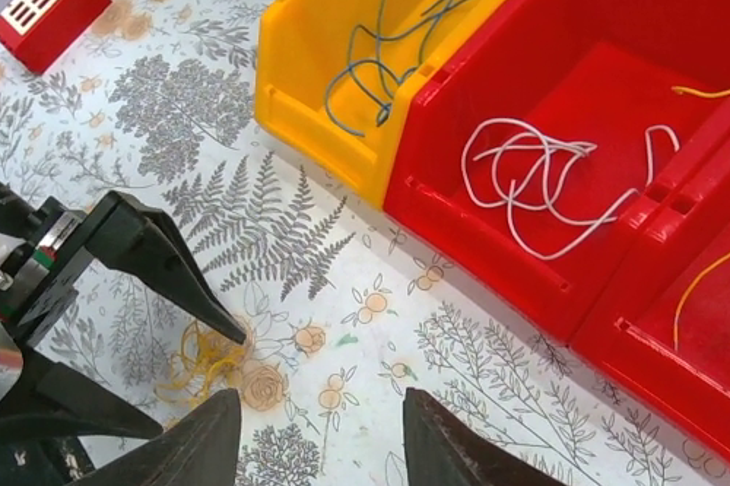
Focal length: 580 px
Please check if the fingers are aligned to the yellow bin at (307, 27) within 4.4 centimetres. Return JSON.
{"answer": true}
